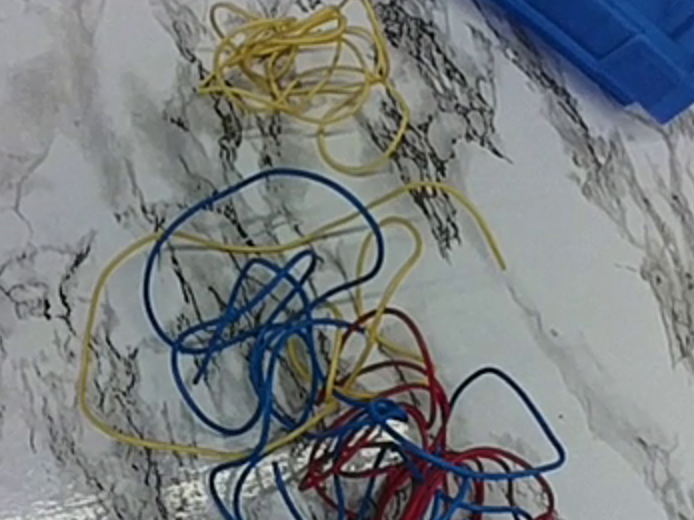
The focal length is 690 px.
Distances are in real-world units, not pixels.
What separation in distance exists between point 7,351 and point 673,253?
287mm

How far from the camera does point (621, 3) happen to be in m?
0.270

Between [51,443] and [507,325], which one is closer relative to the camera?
[51,443]

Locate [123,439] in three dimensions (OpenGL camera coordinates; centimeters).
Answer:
(-7.2, -5.7, -20.9)

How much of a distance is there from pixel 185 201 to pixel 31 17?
0.104 m

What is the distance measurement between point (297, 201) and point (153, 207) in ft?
0.174

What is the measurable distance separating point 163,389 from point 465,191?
0.468 feet

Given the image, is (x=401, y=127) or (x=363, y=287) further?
(x=401, y=127)

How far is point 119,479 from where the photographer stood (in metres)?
0.205

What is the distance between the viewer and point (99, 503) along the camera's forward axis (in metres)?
0.200

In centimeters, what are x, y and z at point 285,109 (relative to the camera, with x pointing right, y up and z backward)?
(-2.4, 5.9, -26.6)

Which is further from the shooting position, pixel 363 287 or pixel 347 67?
pixel 347 67

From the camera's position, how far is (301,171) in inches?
10.23

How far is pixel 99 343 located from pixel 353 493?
0.099 meters

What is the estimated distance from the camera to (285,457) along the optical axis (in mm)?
223

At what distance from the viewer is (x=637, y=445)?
0.870 feet

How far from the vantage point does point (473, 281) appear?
10.49 inches

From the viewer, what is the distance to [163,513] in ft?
0.674

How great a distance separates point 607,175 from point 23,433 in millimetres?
268

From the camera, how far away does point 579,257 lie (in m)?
0.286

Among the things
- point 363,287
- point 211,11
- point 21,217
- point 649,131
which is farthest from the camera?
point 649,131

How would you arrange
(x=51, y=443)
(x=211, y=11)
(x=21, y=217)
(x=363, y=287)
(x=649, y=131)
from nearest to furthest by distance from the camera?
1. (x=51, y=443)
2. (x=21, y=217)
3. (x=363, y=287)
4. (x=211, y=11)
5. (x=649, y=131)

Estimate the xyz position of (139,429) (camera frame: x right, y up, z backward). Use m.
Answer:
(-0.068, -0.054, -0.212)
